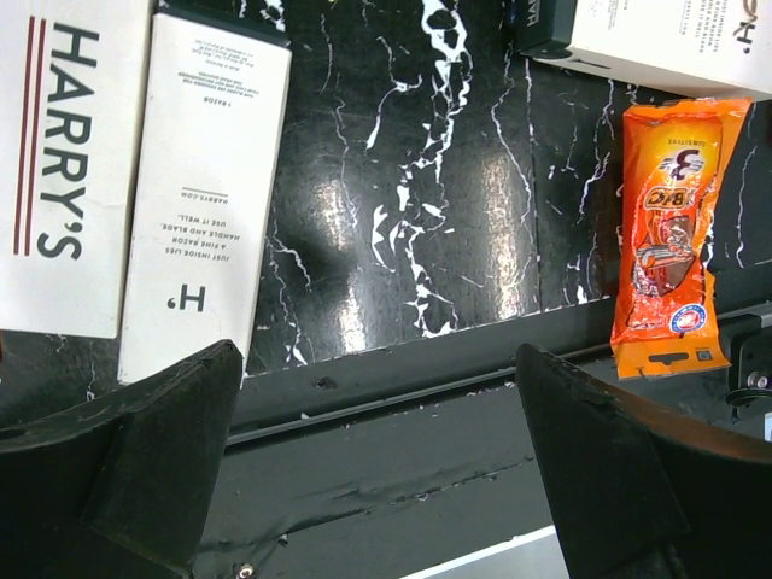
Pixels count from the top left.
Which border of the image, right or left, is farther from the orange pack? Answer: left
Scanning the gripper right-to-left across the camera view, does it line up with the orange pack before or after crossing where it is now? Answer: before
